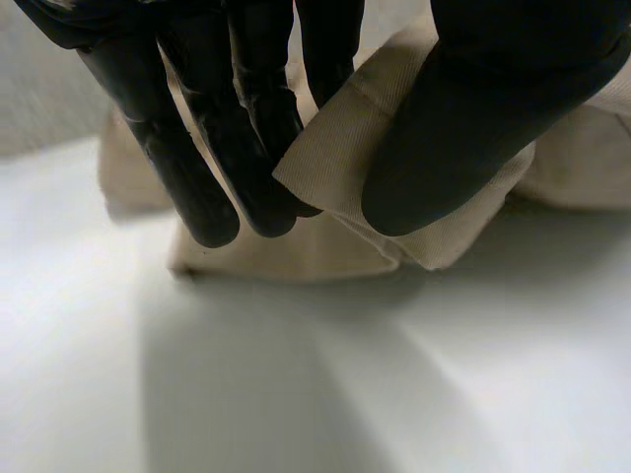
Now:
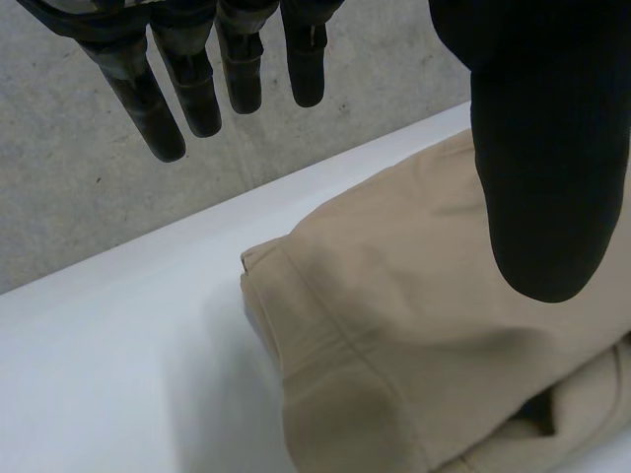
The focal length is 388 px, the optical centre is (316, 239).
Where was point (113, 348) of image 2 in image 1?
[95, 213]
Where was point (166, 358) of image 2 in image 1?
[141, 223]
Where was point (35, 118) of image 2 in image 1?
out of view
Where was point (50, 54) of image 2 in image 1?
out of view
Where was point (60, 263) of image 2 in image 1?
[49, 142]
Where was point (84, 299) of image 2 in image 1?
[71, 173]
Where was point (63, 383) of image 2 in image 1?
[49, 236]
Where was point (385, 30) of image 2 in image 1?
out of view
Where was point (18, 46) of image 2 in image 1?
out of view
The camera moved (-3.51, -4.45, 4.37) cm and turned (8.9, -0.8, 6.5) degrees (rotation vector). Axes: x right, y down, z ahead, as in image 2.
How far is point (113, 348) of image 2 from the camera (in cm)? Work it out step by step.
Same point in image 1: (95, 213)
Lens distortion: small
Corrected for the turn = (95, 213) rotated by (-8.9, 0.8, -6.5) degrees = (103, 298)
Disparity in y = 298 - 348 = -50 px
Pixels from centre = 298 - 239 = 59 px
Depth = (focal length × move down - pixels from centre × move ahead) / disparity = (388 × (-4.45) - 59 × 4.37) / (-50) = (-1726.6 - 257.83) / (-50) = -1984.43 / (-50) = 39.7 cm
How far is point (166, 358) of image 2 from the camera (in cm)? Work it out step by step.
Same point in image 1: (141, 223)
Lens distortion: small
Corrected for the turn = (141, 223) rotated by (-8.9, 0.8, -6.5) degrees = (149, 303)
Disparity in y = 303 - 358 = -55 px
Pixels from centre = 303 - 239 = 64 px
Depth = (focal length × move down - pixels from centre × move ahead) / disparity = (388 × (-4.45) - 64 × 4.37) / (-55) = (-1726.6 - 279.68) / (-55) = -2006.28 / (-55) = 36.5 cm
